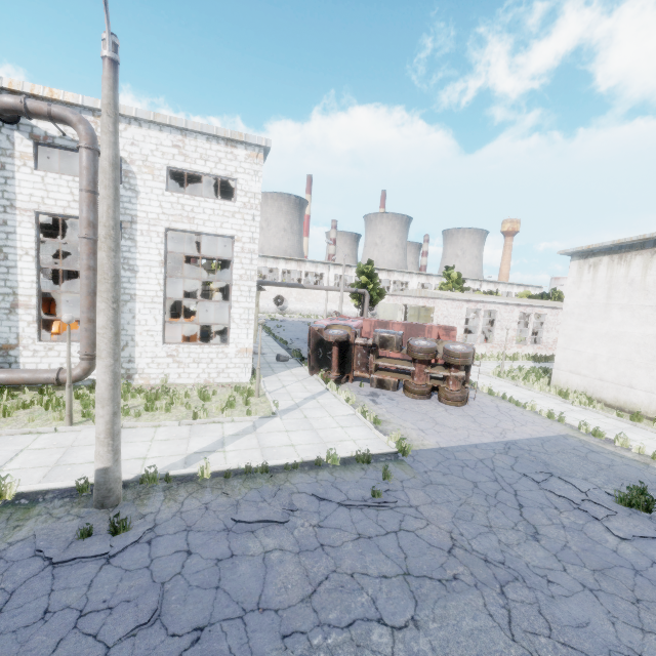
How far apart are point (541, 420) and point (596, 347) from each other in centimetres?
679

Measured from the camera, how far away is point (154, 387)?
46.8ft

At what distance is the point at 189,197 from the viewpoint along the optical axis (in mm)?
14273

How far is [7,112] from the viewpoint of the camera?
36.9 feet

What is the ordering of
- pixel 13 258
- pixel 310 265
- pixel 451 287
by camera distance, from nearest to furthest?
pixel 13 258 < pixel 451 287 < pixel 310 265

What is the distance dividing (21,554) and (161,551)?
223 centimetres

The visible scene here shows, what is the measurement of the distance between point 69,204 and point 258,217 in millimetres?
7368

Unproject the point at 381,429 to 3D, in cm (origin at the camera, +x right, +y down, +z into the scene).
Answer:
(193, 365, 1173)

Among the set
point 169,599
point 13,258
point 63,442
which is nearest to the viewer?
point 169,599

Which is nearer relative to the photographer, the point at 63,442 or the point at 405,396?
the point at 63,442

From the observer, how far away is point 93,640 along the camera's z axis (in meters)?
4.29

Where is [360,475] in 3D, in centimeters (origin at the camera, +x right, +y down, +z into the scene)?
(86, 390, 870)

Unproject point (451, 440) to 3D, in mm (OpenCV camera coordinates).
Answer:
(4272, 3882, 11344)

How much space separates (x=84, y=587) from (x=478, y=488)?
8.38 m

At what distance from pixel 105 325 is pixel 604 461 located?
47.9ft

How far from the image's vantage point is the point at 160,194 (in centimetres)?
1390

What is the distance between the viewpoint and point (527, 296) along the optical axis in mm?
54281

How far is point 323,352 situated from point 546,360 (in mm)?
23633

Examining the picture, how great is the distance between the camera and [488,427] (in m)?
12.7

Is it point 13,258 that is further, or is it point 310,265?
point 310,265

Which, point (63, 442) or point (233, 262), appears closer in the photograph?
point (63, 442)

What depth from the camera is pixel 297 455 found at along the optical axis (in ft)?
31.0

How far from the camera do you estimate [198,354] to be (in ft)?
50.0
